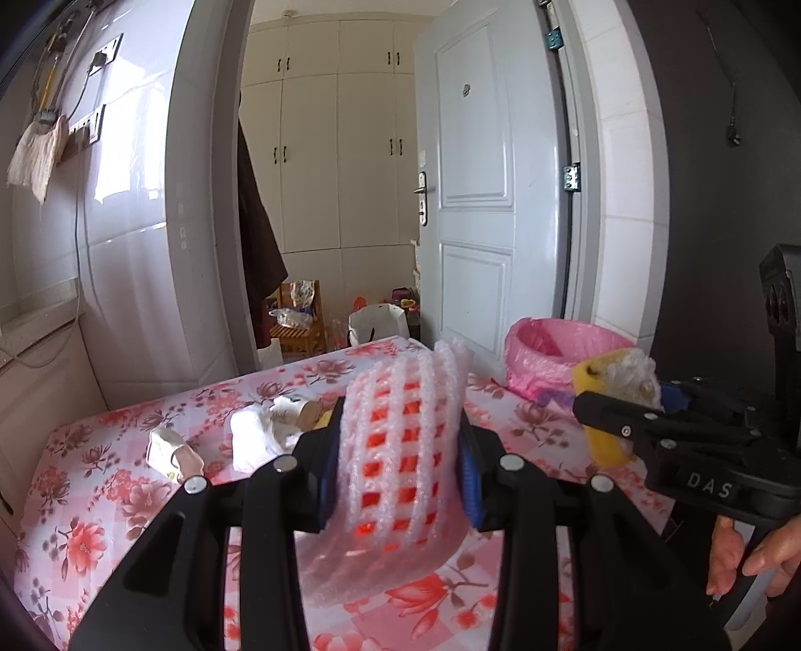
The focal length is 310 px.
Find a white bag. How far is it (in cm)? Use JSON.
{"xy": [374, 322], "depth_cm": 173.6}
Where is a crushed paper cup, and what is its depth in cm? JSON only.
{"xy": [170, 457], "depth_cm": 25.0}
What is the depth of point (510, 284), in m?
1.091
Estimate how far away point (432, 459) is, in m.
0.091
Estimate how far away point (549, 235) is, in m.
0.876
